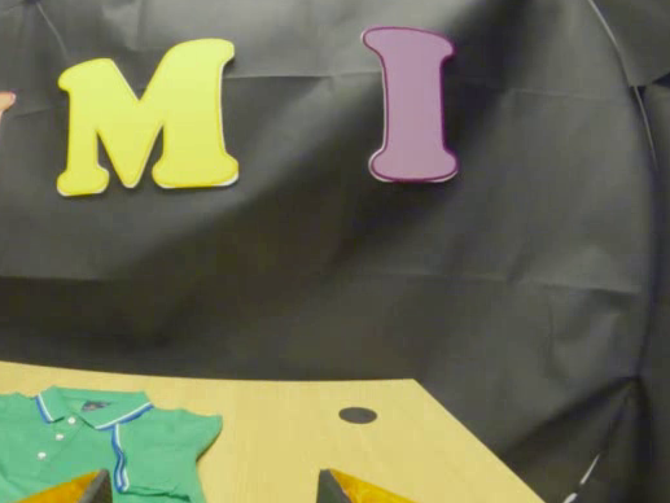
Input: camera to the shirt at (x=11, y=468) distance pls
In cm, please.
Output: 27
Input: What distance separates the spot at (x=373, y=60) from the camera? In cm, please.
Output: 64
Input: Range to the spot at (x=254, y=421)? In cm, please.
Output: 49
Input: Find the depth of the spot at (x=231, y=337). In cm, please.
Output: 66
